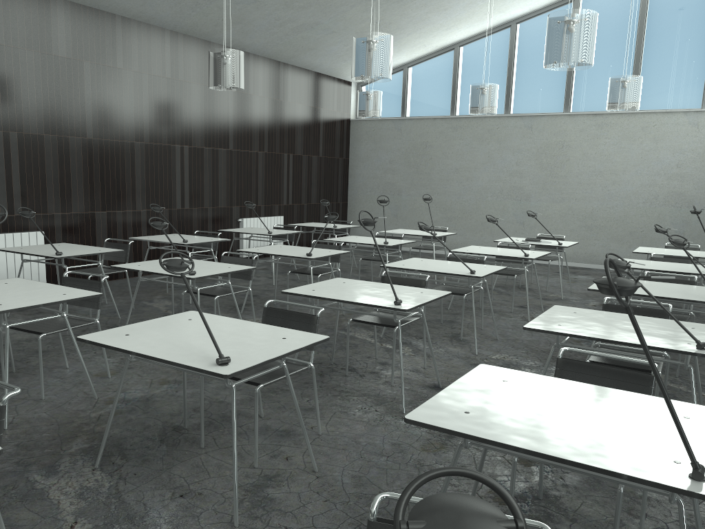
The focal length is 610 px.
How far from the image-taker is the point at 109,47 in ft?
24.3

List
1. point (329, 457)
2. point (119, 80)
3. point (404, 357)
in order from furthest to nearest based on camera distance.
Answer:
point (119, 80) → point (404, 357) → point (329, 457)

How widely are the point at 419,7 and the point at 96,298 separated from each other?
23.7 feet

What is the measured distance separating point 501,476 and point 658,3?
30.5ft

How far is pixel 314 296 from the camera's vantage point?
3.78 metres

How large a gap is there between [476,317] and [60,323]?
3.91 metres

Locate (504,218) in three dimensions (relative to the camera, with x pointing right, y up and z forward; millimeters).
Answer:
(2706, 812, 10833)

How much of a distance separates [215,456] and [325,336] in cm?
87

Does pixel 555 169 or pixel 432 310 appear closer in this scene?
pixel 432 310

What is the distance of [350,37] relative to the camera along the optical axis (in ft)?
32.3

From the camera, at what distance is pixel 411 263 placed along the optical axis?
5.37 m

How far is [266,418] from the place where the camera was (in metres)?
3.53

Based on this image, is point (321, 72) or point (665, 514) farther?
point (321, 72)

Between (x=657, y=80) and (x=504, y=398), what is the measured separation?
9.30m

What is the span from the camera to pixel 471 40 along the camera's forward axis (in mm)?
11084

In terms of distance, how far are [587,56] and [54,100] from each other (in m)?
5.62

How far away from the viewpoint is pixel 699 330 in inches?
124

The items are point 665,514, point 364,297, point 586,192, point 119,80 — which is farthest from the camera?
point 586,192

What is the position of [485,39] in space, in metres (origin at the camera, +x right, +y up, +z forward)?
(2.38, 4.04, 10.98)

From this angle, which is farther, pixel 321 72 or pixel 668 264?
pixel 321 72

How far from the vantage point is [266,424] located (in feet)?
11.3

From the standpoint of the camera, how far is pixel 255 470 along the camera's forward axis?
2921mm

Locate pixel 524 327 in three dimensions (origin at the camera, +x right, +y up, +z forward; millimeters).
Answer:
(881, -323, 3130)
